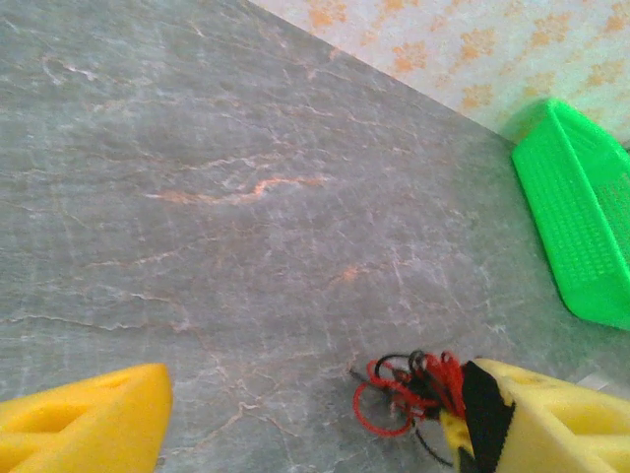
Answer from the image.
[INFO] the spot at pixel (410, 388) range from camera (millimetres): 282
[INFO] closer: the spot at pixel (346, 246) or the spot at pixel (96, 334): spot at pixel (96, 334)
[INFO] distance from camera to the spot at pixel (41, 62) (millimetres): 294
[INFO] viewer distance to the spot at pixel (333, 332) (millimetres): 321
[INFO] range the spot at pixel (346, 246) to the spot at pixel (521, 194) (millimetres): 403
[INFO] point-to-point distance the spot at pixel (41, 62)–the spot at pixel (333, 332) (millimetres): 310
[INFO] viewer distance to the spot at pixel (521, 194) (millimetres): 622
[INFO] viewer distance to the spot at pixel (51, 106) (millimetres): 282
